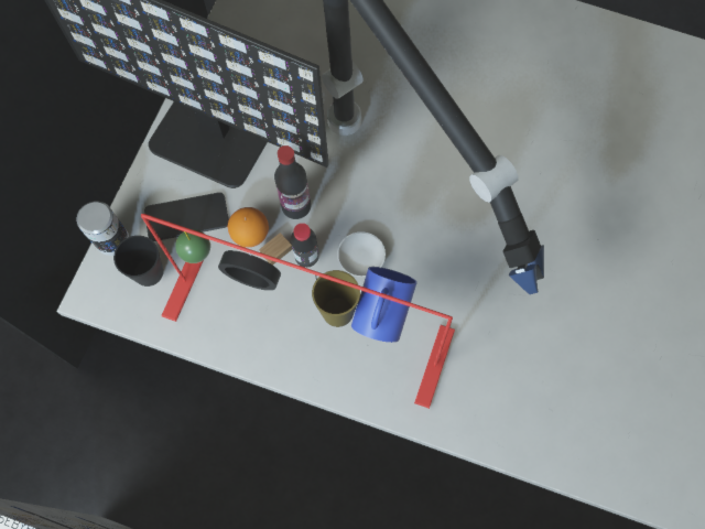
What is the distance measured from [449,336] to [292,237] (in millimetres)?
353

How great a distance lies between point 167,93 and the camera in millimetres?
1639

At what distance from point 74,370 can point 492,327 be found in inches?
54.49

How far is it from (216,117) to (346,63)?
0.932 feet

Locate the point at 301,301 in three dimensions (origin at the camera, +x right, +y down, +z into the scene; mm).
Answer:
(-99, 72, 1636)

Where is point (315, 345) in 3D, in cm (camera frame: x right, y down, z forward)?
(-7.0, 15.5, 160.5)

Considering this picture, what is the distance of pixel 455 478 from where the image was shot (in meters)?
2.337

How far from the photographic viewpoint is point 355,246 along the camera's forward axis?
5.468 ft

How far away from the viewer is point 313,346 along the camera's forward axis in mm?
1605

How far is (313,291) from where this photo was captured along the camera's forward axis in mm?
1324

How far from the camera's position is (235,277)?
1400 mm

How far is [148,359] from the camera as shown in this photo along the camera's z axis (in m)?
2.470

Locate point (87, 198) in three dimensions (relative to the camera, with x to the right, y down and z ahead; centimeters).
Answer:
(-67.5, -16.7, 217.3)

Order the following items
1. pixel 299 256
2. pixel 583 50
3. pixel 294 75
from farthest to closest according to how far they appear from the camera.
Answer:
pixel 583 50 > pixel 299 256 > pixel 294 75

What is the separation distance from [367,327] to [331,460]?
1116 mm

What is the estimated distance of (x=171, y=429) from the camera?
2401 mm

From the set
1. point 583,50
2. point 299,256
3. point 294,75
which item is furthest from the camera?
point 583,50

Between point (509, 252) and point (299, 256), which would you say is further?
point (299, 256)

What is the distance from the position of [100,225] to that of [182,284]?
0.620ft

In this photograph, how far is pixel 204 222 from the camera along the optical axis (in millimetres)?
1687

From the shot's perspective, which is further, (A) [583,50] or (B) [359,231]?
(A) [583,50]

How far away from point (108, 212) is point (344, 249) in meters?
0.448
